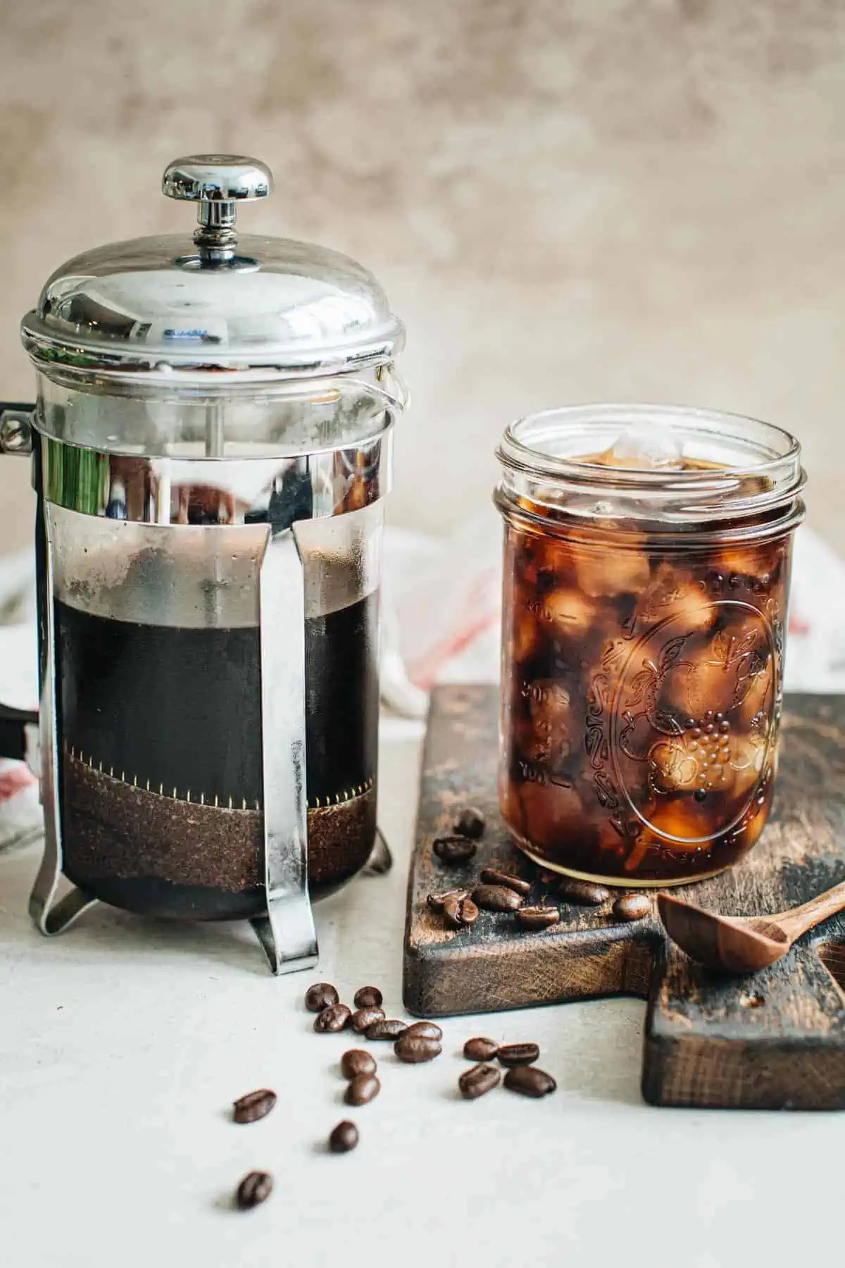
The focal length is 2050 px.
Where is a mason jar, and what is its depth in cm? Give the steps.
Position in the image: (643, 637)
Edges: (629, 884), (655, 408)
Size in the image = √((655 - 629)² + (884 - 408)²) = 477 px
Physical size ≈ 13.4 cm
Distance from the camera = focal length · physical size / size in the image = 2050 · 13.4 / 477 = 57.6 cm
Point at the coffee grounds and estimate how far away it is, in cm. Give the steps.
Position in the image: (191, 846)
Edges: (63, 838), (366, 856)
Size in the image = √((366 - 63)² + (856 - 838)²) = 304 px
Physical size ≈ 8.6 cm
Distance from the camera = focal length · physical size / size in the image = 2050 · 8.6 / 304 = 58.0 cm
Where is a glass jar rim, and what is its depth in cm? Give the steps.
Position in the image: (654, 489)
Edges: (497, 454), (803, 477)
Size in the image = √((803 - 497)² + (477 - 454)²) = 307 px
Physical size ≈ 8.7 cm
Distance from the camera = focal length · physical size / size in the image = 2050 · 8.7 / 307 = 58.1 cm
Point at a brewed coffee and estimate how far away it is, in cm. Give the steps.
Position in the image: (207, 757)
Edges: (63, 790), (377, 722)
Size in the image = √((377 - 63)² + (790 - 722)²) = 321 px
Physical size ≈ 9.0 cm
Distance from the camera = focal length · physical size / size in the image = 2050 · 9.0 / 321 = 57.5 cm
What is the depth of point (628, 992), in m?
0.57
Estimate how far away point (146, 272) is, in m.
0.54
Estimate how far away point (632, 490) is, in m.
0.56
